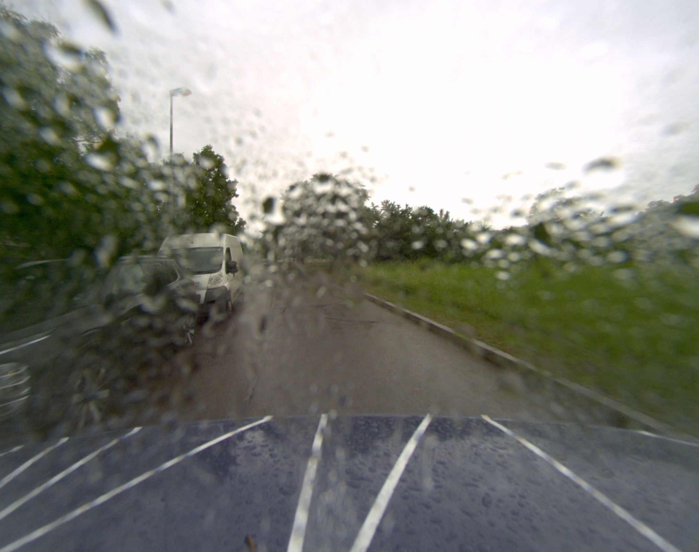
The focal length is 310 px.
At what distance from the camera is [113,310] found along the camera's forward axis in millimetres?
3242

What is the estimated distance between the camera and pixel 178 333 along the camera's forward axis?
508 centimetres

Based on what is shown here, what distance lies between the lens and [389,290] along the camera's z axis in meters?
12.8

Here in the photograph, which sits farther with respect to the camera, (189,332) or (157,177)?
(157,177)

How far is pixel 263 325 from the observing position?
796 centimetres

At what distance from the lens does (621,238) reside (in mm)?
25578

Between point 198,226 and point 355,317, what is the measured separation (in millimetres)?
10783

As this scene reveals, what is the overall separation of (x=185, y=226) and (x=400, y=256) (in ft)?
59.8

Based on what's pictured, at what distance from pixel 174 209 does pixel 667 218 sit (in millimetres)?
34238

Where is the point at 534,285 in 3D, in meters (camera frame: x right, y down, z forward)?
(5.48, 0.25, 9.84)

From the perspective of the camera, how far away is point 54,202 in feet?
14.7

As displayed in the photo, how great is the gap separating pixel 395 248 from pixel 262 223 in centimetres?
2630

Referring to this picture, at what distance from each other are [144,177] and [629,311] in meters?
9.93

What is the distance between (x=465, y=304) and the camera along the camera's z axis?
827 centimetres

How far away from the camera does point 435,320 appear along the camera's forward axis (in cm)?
747

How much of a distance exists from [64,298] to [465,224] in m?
27.7

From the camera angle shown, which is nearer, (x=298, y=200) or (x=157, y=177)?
(x=157, y=177)

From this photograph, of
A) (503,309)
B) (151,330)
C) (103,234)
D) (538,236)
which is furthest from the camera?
(538,236)

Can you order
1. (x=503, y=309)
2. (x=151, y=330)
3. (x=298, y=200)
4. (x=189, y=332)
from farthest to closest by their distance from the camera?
(x=298, y=200), (x=503, y=309), (x=189, y=332), (x=151, y=330)

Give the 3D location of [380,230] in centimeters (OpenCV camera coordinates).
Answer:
(268, -409, 2805)

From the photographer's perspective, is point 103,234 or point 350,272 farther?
point 350,272

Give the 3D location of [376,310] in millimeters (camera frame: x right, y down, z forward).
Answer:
(812, 1052, 9927)

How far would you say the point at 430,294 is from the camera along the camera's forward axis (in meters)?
10.0
